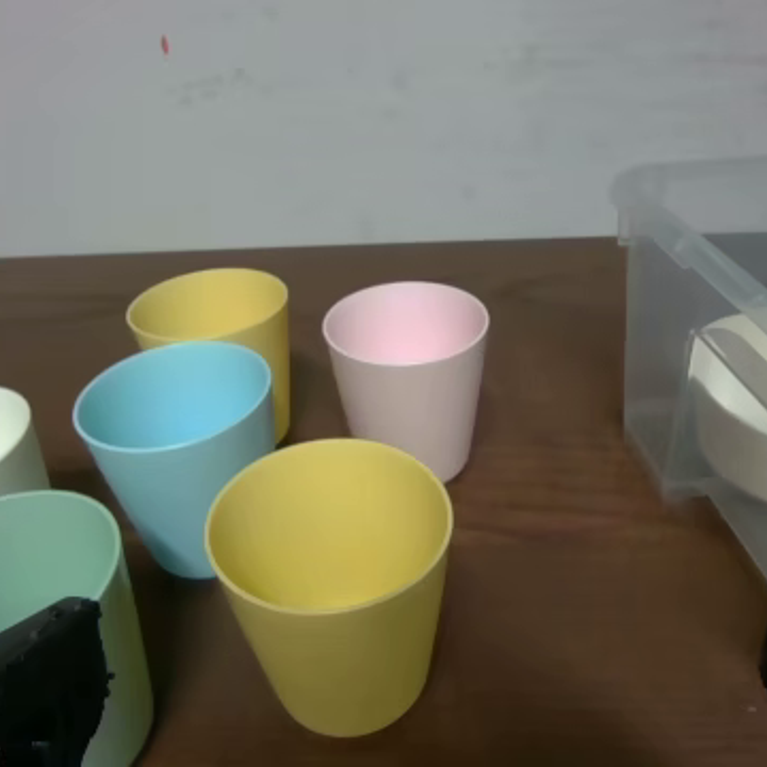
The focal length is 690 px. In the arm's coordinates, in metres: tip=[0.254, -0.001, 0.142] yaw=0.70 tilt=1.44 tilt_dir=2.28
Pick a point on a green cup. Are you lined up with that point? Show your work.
Green cup: pixel (24, 552)
Going straight down, the gripper lands: below the image
Error right in the image ≈ -0.136 m
Error up in the image ≈ 0.101 m
Image right, in the arm's axes = (cos(yaw), sin(yaw)) = (cos(0.70), sin(0.70)) = (0.765, 0.644)
Image up, in the arm's axes = (-sin(yaw), cos(yaw)) = (-0.644, 0.765)
Move = error right * image right + error up * image up = -0.136 * (0.765, 0.644) + 0.101 * (-0.644, 0.765) = (-0.169, -0.010) m
New position = tip + move = (0.254, -0.001) + (-0.169, -0.010) = (0.085, -0.011) m
Distance to move = sqrt((-0.169)^2 + (-0.010)^2) = 0.169 m
Lined up (within 0.02 m)? 0.169 >= 0.02, so no
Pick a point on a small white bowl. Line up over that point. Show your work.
Small white bowl: pixel (759, 459)
Going straight down, the gripper lands: below the image
Error right in the image ≈ 0.128 m
Error up in the image ≈ 0.144 m
Image right, in the arm's axes = (cos(yaw), sin(yaw)) = (cos(0.70), sin(0.70)) = (0.765, 0.644)
Image up, in the arm's axes = (-sin(yaw), cos(yaw)) = (-0.644, 0.765)
Move = error right * image right + error up * image up = 0.128 * (0.765, 0.644) + 0.144 * (-0.644, 0.765) = (0.005, 0.193) m
New position = tip + move = (0.254, -0.001) + (0.005, 0.193) = (0.259, 0.192) m
Distance to move = sqrt(0.005^2 + 0.193^2) = 0.193 m
Lined up before the move (within 0.02 m)? 0.193 >= 0.02, so no
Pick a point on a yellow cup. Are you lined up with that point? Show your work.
Yellow cup: pixel (333, 514)
Going straight down, the gripper lands: below the image
Error right in the image ≈ -0.033 m
Error up in the image ≈ 0.123 m
Image right, in the arm's axes = (cos(yaw), sin(yaw)) = (cos(0.70), sin(0.70)) = (0.765, 0.644)
Image up, in the arm's axes = (-sin(yaw), cos(yaw)) = (-0.644, 0.765)
Move = error right * image right + error up * image up = -0.033 * (0.765, 0.644) + 0.123 * (-0.644, 0.765) = (-0.104, 0.073) m
New position = tip + move = (0.254, -0.001) + (-0.104, 0.073) = (0.150, 0.072) m
Distance to move = sqrt((-0.104)^2 + 0.073^2) = 0.127 m
Lined up (within 0.02 m)? 0.127 >= 0.02, so no
